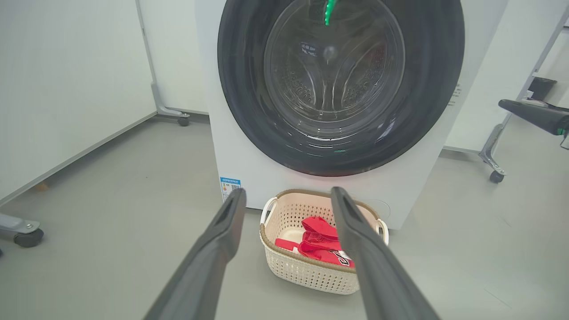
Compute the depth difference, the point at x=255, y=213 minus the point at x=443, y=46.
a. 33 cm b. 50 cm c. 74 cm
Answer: a
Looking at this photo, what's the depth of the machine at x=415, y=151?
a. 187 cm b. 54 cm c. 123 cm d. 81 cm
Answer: b
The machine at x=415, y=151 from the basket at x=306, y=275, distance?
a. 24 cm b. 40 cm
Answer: b
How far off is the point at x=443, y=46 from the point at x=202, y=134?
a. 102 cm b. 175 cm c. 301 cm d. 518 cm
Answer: a
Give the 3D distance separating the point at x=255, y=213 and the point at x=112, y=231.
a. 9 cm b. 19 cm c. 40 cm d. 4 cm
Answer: c
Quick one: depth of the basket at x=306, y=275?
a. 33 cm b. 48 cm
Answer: b
